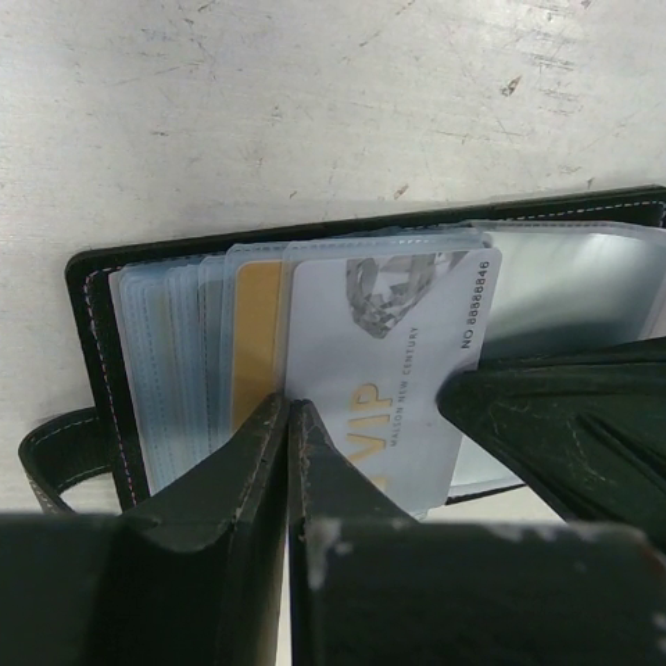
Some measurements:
Prompt: Work out how far left or right the pale VIP card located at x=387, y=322 is from the claw. I need it in cm.
Response: Roughly 2.5 centimetres to the right for the pale VIP card.

Prompt: So is the strap located at x=64, y=444 left of the fingers, or right of them?
Response: Looks like left.

